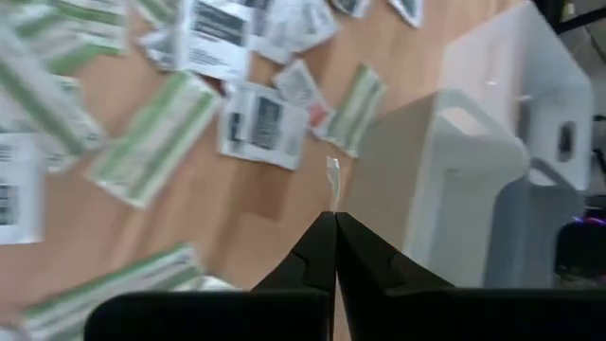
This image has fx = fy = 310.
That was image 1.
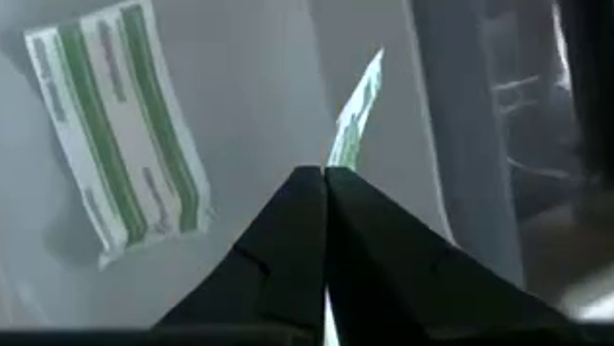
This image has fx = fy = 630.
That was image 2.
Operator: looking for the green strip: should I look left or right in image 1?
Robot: left
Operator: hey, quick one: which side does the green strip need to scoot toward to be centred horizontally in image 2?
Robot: right
